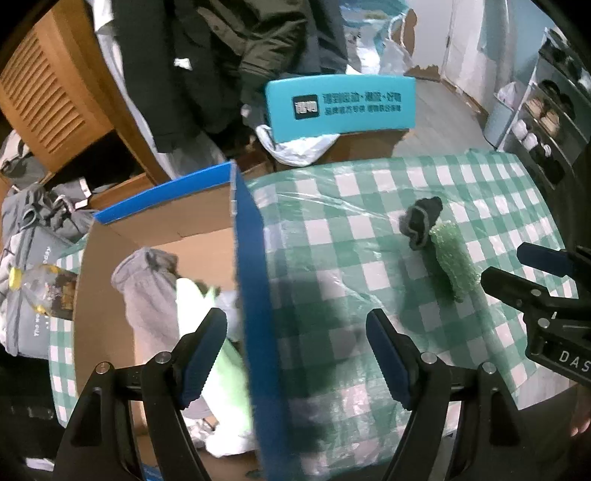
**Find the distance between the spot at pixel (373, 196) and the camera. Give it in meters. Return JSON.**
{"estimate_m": 0.318}

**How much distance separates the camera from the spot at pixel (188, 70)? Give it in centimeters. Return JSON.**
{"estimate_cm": 35.9}

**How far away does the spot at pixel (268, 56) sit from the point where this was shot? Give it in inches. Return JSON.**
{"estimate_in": 12.7}

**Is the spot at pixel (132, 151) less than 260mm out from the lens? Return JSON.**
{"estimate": false}

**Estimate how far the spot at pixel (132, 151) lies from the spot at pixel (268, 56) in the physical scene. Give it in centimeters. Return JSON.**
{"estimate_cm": 51.9}

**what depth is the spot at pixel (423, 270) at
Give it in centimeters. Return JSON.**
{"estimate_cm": 27.0}

